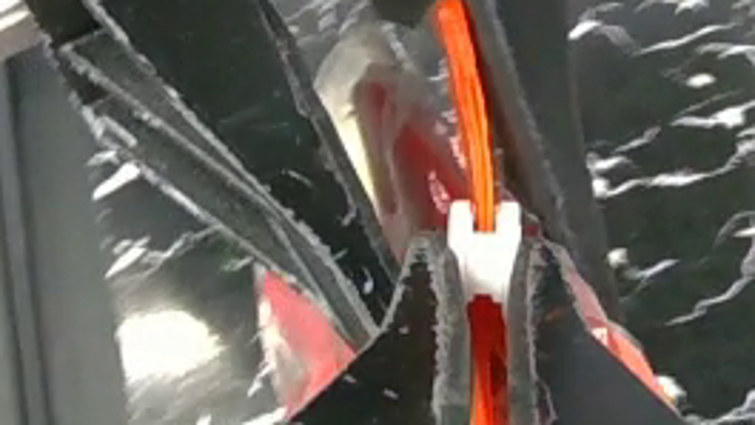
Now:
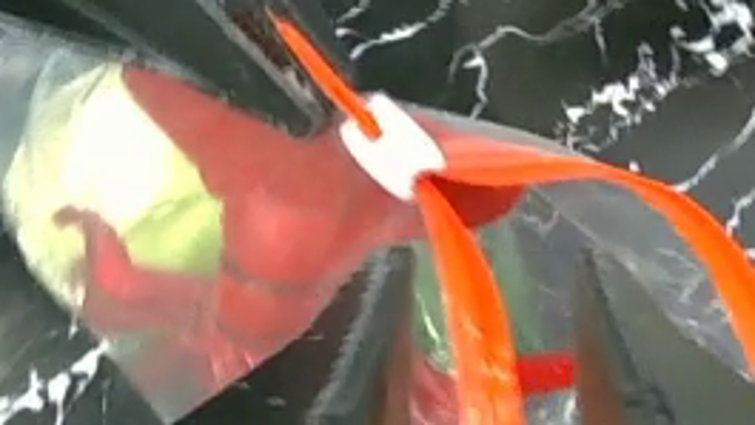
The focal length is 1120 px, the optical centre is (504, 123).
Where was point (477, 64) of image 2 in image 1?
[751, 234]
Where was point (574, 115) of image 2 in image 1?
out of view
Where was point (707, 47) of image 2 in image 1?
out of view
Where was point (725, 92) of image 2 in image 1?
out of view
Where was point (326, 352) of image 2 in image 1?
on the gripper
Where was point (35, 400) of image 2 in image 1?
out of view
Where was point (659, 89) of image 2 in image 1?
out of view
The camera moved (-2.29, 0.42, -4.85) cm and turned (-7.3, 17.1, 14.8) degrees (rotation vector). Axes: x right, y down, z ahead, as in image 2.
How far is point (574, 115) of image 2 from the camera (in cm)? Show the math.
Match in image 1: out of view, so can't triangulate
Estimated depth ≈ 52.5 cm
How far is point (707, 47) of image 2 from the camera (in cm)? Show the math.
Match in image 1: out of view, so can't triangulate
Estimated depth ≈ 55.4 cm
